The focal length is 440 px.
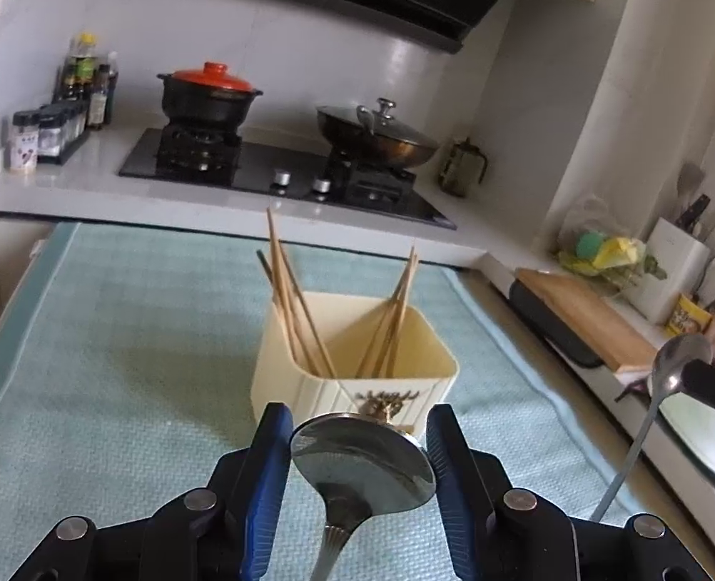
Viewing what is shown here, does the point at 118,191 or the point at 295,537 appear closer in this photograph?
the point at 295,537

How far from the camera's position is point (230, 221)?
2.405ft

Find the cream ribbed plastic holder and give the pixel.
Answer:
(354,374)

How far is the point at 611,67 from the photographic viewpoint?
2.887ft

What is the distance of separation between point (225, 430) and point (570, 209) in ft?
3.347

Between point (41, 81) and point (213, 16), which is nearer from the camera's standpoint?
point (41, 81)

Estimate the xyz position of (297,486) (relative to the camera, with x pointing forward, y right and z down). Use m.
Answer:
(0.374, -0.055, 0.179)

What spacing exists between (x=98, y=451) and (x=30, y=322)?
21.2cm

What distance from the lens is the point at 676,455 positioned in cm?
47.7

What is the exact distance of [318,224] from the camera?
0.792 meters

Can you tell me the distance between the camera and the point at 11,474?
26.3 cm

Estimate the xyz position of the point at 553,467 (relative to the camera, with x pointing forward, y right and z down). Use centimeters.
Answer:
(48.8, 24.9, 22.3)

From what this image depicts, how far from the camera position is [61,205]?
612 mm

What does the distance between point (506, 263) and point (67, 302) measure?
82.5cm

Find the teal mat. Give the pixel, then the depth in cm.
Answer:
(111, 402), 37.5 cm

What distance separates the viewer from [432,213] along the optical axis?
1.058 metres

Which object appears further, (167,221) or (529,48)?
(529,48)

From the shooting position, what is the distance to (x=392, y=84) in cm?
125.5

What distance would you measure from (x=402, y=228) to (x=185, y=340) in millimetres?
536
